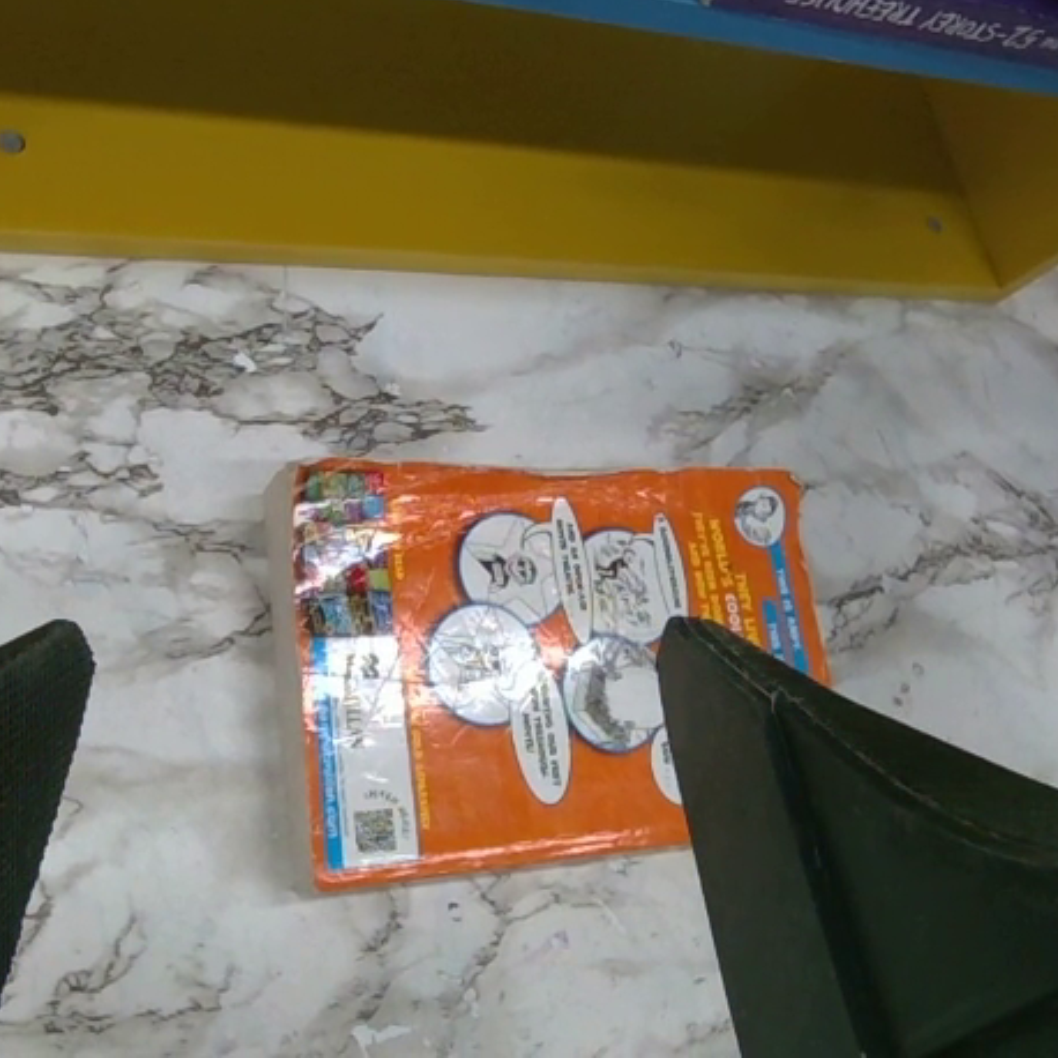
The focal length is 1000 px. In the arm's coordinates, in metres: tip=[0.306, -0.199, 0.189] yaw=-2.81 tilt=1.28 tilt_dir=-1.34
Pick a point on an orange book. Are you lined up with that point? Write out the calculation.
Orange book: at (481, 590)
Going straight down, the gripper lands at: (200, 788)
Gap right in the picture ≈ 0.082 m
Gap up in the picture ≈ 0.062 m
Picture right, in the arm's axes = (cos(yaw), sin(yaw)) = (cos(-2.81), sin(-2.81)) = (-0.946, -0.326)
Picture up, in the arm's axes = (-sin(yaw), cos(yaw)) = (0.326, -0.946)
Move = gap right × picture right + gap up × picture up = 0.082 × (-0.946, -0.326) + 0.062 × (0.326, -0.946) = (-0.057, -0.085) m
New position = tip + move = (0.306, -0.199) + (-0.057, -0.085) = (0.249, -0.284) m
Length of the move = √((-0.057)² + (-0.085)²) = 0.102 m
Lined up (within 0.02 m)? 0.102 ≥ 0.02, so no
